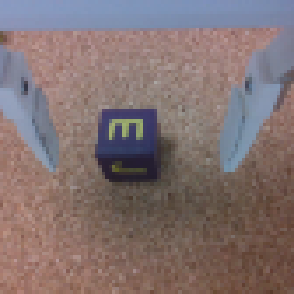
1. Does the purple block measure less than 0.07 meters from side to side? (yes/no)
Yes
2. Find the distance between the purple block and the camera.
About 0.215 meters
